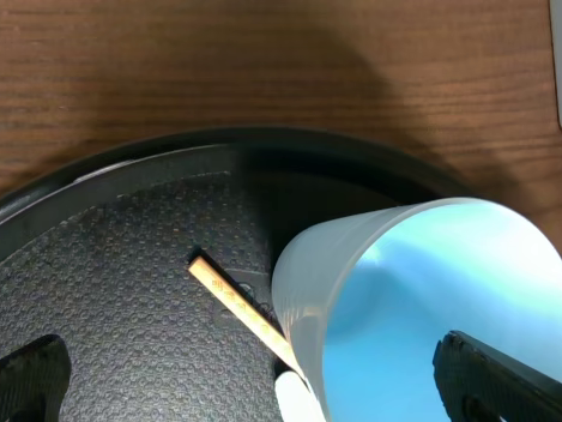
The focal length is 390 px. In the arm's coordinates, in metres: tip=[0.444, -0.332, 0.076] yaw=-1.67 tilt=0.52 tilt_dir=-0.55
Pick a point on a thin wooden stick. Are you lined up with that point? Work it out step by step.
Thin wooden stick: pixel (204, 271)
Spot straight below the gripper: (210, 296)
Offset right in the picture ≈ -0.002 m
Offset up in the picture ≈ 0.011 m
Picture right, in the arm's axes = (cos(yaw), sin(yaw)) = (cos(-1.67), sin(-1.67)) = (-0.099, -0.995)
Picture up, in the arm's axes = (-sin(yaw), cos(yaw)) = (0.995, -0.099)
Move = offset right * picture right + offset up * picture up = -0.002 * (-0.099, -0.995) + 0.011 * (0.995, -0.099) = (0.011, 0.001) m
Goal = tip + move = (0.444, -0.332) + (0.011, 0.001) = (0.455, -0.331) m
Length of the move = sqrt(0.011^2 + 0.001^2) = 0.011 m
Lined up (within 0.02 m)? 0.011 < 0.02, so yes
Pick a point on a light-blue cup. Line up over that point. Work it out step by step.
Light-blue cup: pixel (398, 275)
Spot straight below the gripper: (210, 296)
Offset right in the picture ≈ 0.075 m
Offset up in the picture ≈ 0.011 m
Picture right, in the arm's axes = (cos(yaw), sin(yaw)) = (cos(-1.67), sin(-1.67)) = (-0.099, -0.995)
Picture up, in the arm's axes = (-sin(yaw), cos(yaw)) = (0.995, -0.099)
Move = offset right * picture right + offset up * picture up = 0.075 * (-0.099, -0.995) + 0.011 * (0.995, -0.099) = (0.004, -0.076) m
Goal = tip + move = (0.444, -0.332) + (0.004, -0.076) = (0.448, -0.408) m
Length of the move = sqrt(0.004^2 + (-0.076)^2) = 0.076 m
Lined up already (within 0.02 m)? 0.076 >= 0.02, so no
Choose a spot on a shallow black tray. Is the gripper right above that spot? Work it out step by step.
Shallow black tray: pixel (62, 264)
Spot straight below the gripper: (210, 296)
Offset right in the picture ≈ -0.059 m
Offset up in the picture ≈ 0.014 m
Picture right, in the arm's axes = (cos(yaw), sin(yaw)) = (cos(-1.67), sin(-1.67)) = (-0.099, -0.995)
Picture up, in the arm's axes = (-sin(yaw), cos(yaw)) = (0.995, -0.099)
Move = offset right * picture right + offset up * picture up = -0.059 * (-0.099, -0.995) + 0.014 * (0.995, -0.099) = (0.020, 0.057) m
Goal = tip + move = (0.444, -0.332) + (0.020, 0.057) = (0.464, -0.275) m
Length of the move = sqrt(0.020^2 + 0.057^2) = 0.060 m
Lined up (within 0.02 m)? 0.060 >= 0.02, so no
